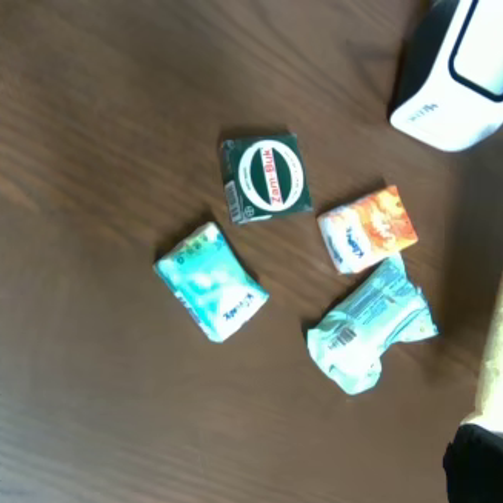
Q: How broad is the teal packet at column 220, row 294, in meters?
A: From the image, the width of the teal packet at column 220, row 294 is estimated at 0.049 m.
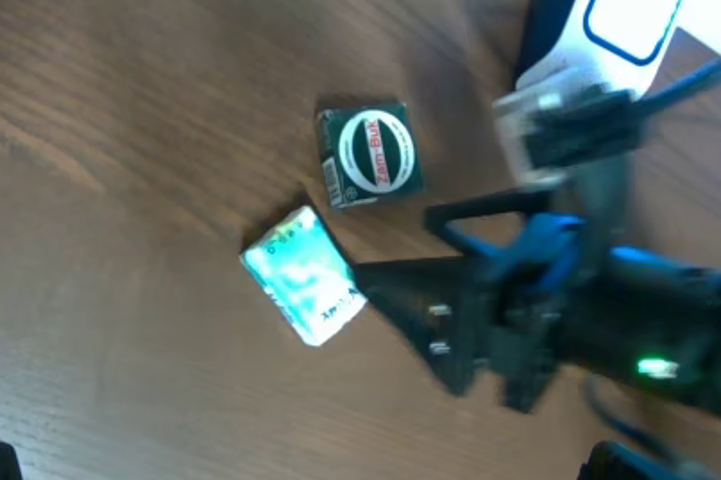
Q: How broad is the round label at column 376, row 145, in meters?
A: From the image, the width of the round label at column 376, row 145 is estimated at 0.055 m.
